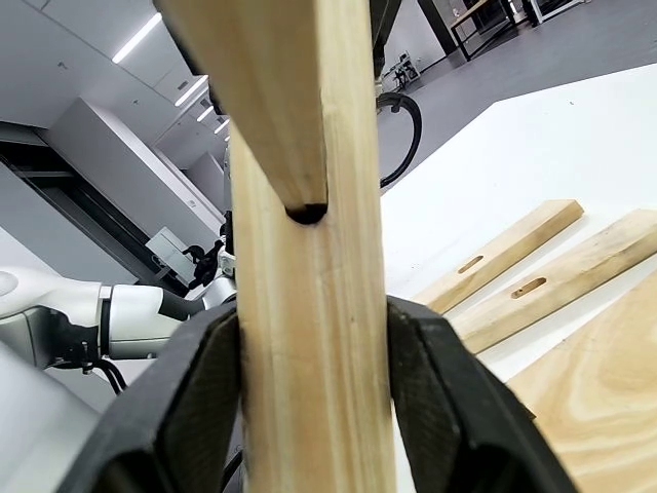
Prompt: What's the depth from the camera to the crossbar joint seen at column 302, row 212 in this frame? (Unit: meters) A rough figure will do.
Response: 0.08 meters

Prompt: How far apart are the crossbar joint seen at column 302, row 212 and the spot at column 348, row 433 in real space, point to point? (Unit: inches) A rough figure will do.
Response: 2 inches

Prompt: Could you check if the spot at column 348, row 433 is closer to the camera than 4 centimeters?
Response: no

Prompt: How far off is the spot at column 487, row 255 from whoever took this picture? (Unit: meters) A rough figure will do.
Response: 0.33 meters

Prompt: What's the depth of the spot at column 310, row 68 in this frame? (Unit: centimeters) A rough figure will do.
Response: 4 centimeters

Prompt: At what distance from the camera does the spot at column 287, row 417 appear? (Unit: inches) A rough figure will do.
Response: 3 inches

